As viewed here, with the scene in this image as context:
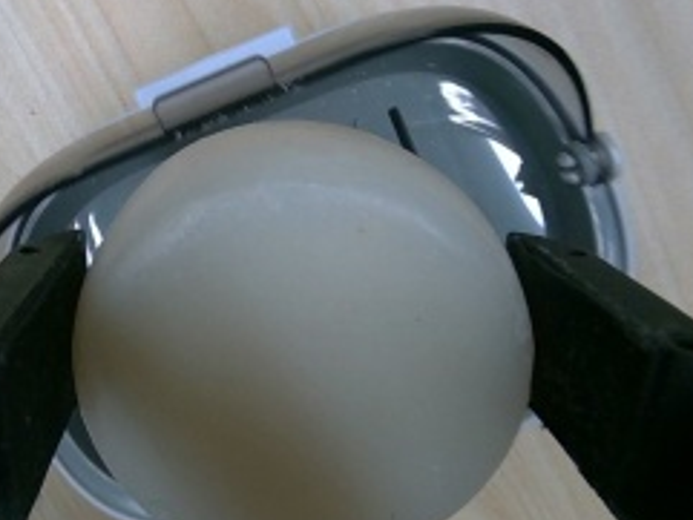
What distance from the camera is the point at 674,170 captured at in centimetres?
18.7

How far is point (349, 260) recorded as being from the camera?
75mm

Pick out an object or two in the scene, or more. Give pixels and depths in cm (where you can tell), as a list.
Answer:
- pale egg (300, 343): 7.6 cm
- grey dish (496, 104)

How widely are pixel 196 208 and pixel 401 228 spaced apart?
0.080 feet

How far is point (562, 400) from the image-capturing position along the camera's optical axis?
90mm

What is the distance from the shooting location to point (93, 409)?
7.9 centimetres

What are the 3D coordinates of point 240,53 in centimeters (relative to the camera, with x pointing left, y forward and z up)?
(2.8, 16.1, 5.5)

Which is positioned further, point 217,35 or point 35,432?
point 217,35

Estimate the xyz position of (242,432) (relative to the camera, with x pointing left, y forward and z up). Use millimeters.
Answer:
(13, 78, -22)

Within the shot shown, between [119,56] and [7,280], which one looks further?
[119,56]

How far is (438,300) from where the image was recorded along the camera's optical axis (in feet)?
0.259

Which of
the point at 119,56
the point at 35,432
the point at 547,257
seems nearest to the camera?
the point at 35,432

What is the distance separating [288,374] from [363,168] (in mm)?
27

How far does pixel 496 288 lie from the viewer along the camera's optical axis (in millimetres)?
83

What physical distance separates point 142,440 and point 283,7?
0.399 feet

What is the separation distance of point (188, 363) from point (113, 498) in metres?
0.058

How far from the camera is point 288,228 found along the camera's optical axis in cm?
7.3

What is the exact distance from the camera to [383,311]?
77 millimetres
